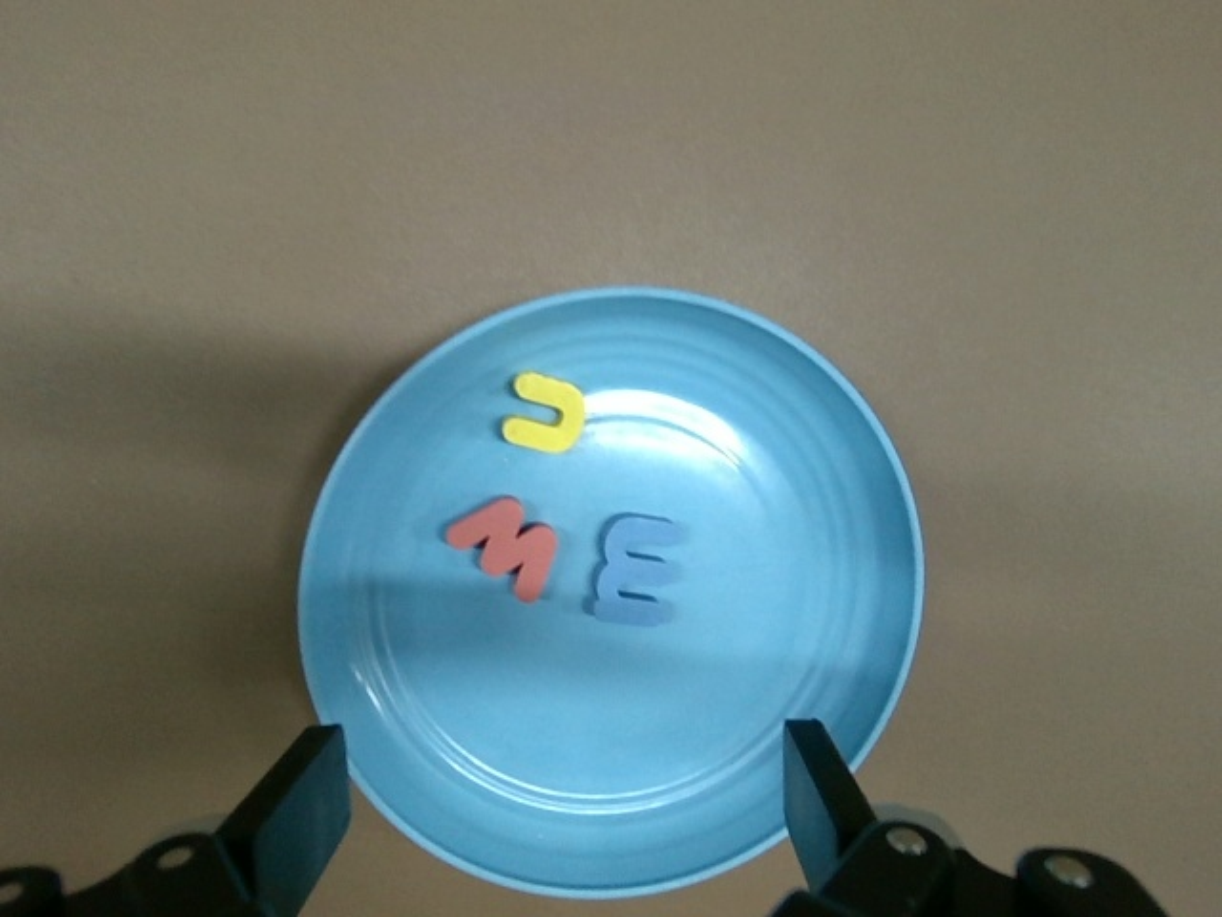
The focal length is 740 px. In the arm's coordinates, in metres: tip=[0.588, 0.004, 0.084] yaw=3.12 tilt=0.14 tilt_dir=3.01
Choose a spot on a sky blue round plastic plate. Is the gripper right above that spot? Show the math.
Sky blue round plastic plate: pixel (802, 497)
Where the gripper would land: (544, 610)
Error right in the image ≈ 0.088 m
Error up in the image ≈ 0.034 m
Image right, in the arm's axes = (cos(yaw), sin(yaw)) = (cos(3.12), sin(3.12)) = (-1.000, 0.022)
Image up, in the arm's axes = (-sin(yaw), cos(yaw)) = (-0.022, -1.000)
Move = error right × image right + error up × image up = 0.088 × (-1.000, 0.022) + 0.034 × (-0.022, -1.000) = (-0.089, -0.032) m
Goal = tip + move = (0.588, 0.004) + (-0.089, -0.032) = (0.499, -0.028) m
Length of the move = √((-0.089)² + (-0.032)²) = 0.095 m
Lined up (within 0.02 m)? 0.095 ≥ 0.02, so no
